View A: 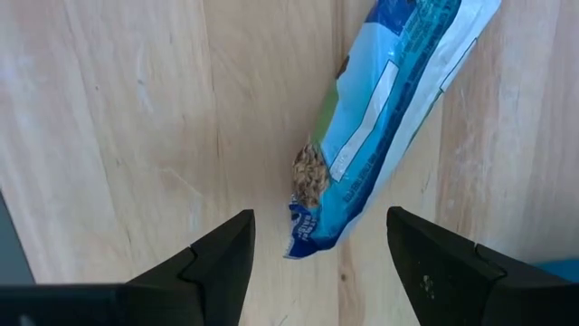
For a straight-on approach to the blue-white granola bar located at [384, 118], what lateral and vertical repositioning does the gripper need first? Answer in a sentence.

Shift 2.0 centimetres right and 3.8 centimetres up.

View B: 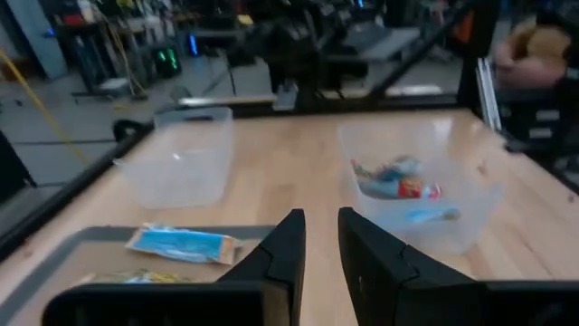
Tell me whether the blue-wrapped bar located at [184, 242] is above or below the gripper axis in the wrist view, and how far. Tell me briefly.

14.7 centimetres down in the wrist view.

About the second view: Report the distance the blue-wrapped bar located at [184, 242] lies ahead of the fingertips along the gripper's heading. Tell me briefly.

19.4 centimetres or so.

